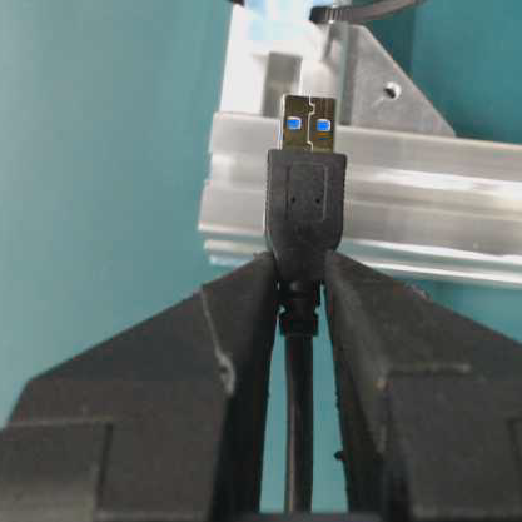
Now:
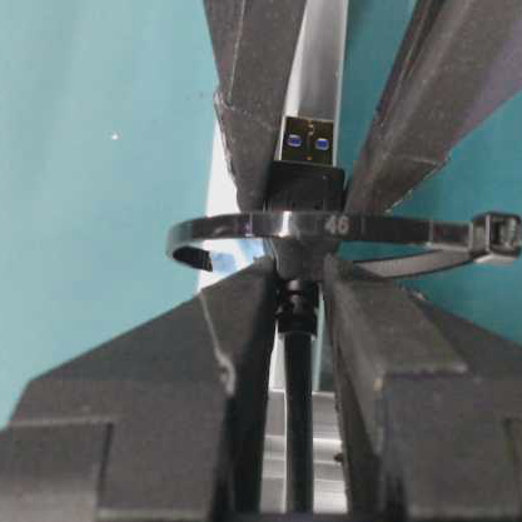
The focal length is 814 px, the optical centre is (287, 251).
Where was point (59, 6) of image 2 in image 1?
out of view
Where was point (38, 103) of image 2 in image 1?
out of view
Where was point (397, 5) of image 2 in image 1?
out of view
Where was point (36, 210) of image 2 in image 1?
out of view
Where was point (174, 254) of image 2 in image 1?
out of view
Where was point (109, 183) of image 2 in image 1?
out of view
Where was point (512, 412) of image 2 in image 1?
on the gripper
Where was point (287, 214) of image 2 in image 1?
moved
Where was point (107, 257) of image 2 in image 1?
[147, 33]
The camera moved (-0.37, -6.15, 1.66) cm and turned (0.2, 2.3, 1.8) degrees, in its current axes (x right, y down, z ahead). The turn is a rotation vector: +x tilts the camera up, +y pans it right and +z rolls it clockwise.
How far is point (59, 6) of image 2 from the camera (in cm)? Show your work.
In image 1: out of view, so can't triangulate
Estimated depth ≈ 23.2 cm
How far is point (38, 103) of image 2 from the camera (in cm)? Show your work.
In image 1: out of view, so can't triangulate
Estimated depth ≈ 22.4 cm
